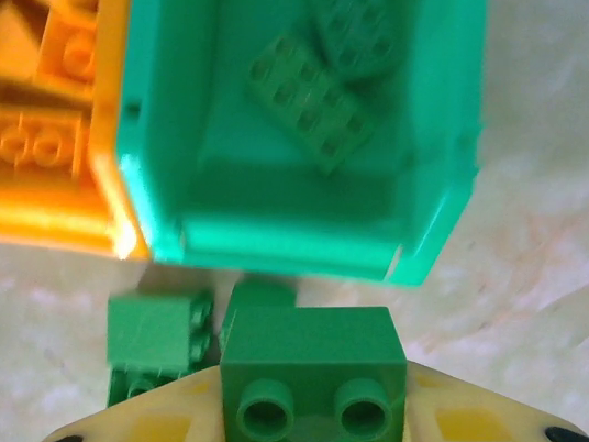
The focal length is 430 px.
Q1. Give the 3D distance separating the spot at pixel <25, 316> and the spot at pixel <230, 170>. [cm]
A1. 13.7 cm

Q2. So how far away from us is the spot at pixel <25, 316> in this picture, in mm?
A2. 233 mm

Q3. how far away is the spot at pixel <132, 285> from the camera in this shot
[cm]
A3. 22.9 cm

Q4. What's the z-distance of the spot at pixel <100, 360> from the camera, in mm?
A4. 230 mm

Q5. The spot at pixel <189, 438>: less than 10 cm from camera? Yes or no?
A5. Yes

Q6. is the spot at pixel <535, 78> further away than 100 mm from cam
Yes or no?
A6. Yes

